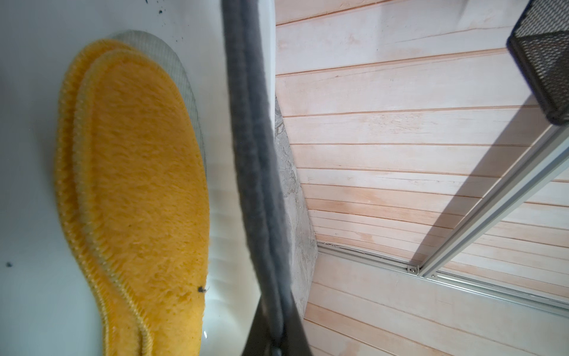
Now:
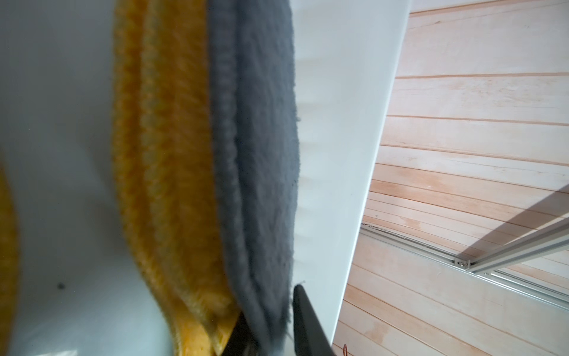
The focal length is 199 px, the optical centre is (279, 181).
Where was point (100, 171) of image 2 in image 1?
[47, 185]
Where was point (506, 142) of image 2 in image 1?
[409, 159]
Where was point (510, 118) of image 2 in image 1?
[405, 142]
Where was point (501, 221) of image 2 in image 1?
[429, 225]
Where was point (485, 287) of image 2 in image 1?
[435, 289]
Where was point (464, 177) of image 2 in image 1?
[391, 190]
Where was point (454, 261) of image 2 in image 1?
[407, 268]
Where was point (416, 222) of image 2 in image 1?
[369, 236]
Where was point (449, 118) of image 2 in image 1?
[366, 143]
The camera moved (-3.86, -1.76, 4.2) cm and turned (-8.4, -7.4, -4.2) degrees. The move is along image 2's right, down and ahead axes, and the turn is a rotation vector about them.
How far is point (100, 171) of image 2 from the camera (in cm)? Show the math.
Match in image 1: (47, 185)
Lens distortion: small
Without the rotation = (47, 185) rotated by (8.4, 7.4, 4.2) degrees = (99, 143)
Parallax in y = 143 − 171 = -28 px
Pixels from centre = 143 − 181 = -38 px
Depth = (focal length × move down − pixels from centre × move ahead) / parallax = (199 × (-1.76) − (-38) × 4.2) / (-28) = (-350.24 − (-159.6)) / (-28) = -190.64 / (-28) = 6.8 cm
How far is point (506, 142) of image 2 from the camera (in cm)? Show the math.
Match in image 1: (409, 159)
Lens distortion: small
Without the rotation = (409, 159) rotated by (8.4, 7.4, 4.2) degrees = (456, 137)
Parallax in x = 456 − 506 = -50 px
Pixels from centre = 456 − 279 = 177 px
Depth = (focal length × move right − pixels from centre × move ahead) / parallax = (199 × (-3.86) − 177 × 4.2) / (-50) = (-768.14 − 743.4) / (-50) = -1511.54 / (-50) = 30.2 cm
